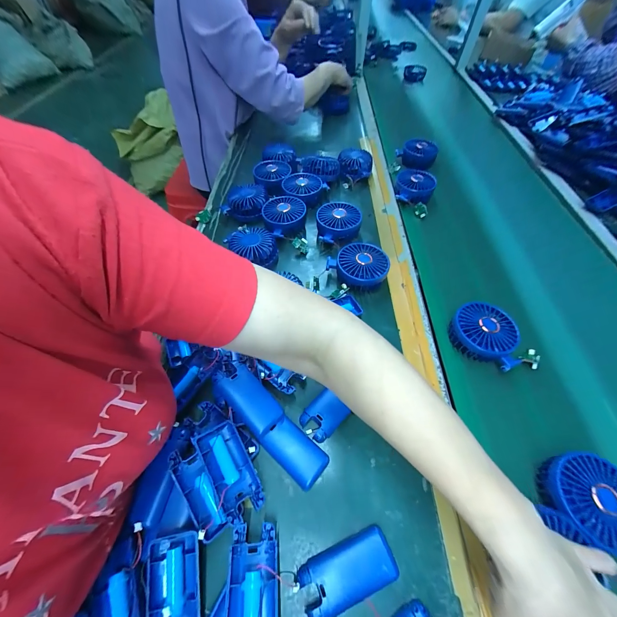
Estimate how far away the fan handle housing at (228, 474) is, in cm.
29.8
